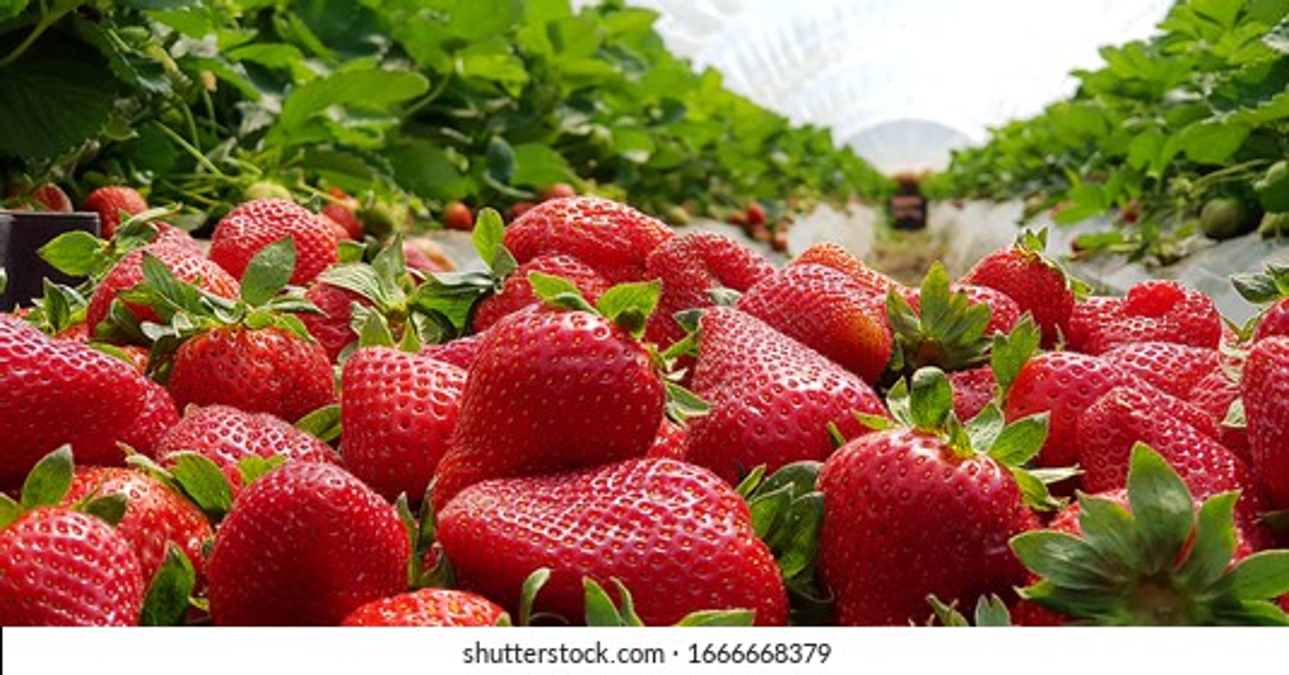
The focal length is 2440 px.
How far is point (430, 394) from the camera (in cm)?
41.5
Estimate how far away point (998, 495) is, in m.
0.362
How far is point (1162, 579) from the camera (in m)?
0.341
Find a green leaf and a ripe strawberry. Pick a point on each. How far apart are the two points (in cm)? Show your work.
Green leaf: at (1160, 507), depth ≈ 33.6 cm
Ripe strawberry: at (615, 541), depth ≈ 36.1 cm
Gap across the image ≈ 7.5 cm
Depth gap = 36.1 - 33.6 = 2.5 cm
Straight-line distance = sqrt(gap across the image^2 + depth gap^2) = sqrt(7.5^2 + 2.5^2) = 7.9 cm
